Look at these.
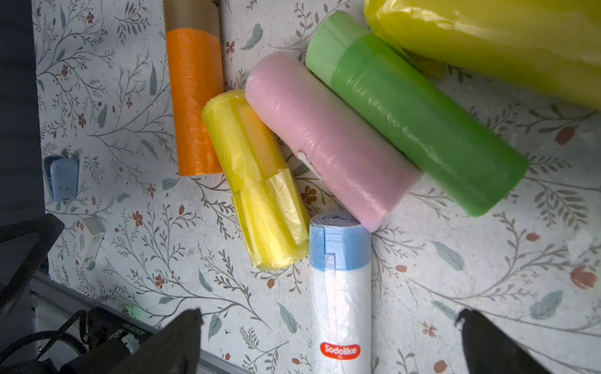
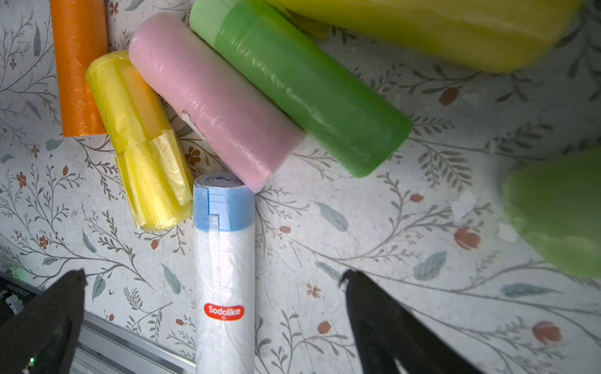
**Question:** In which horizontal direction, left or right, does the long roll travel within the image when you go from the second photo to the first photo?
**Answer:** Right.

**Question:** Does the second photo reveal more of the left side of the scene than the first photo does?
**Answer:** No.

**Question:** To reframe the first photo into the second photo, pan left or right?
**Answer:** Right.

